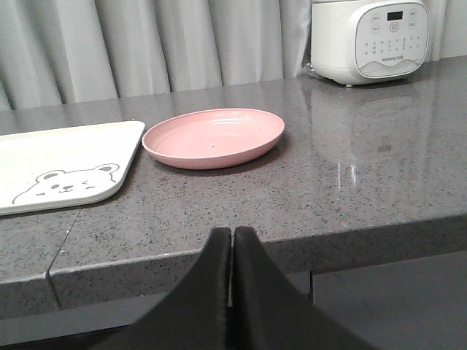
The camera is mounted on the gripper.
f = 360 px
Q1. If you stood in front of the camera facing into its lens, which hand would be on the side of the bear drawing located at <57, 185>: left or right? Return JSON.
A1. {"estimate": "right"}

Q2. If you guide a person sharing the camera's view toward the bear drawing located at <57, 185> by clock directions, with 12 straight ahead, is it closer to 9 o'clock or 3 o'clock? Return JSON.
A2. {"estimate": "9 o'clock"}

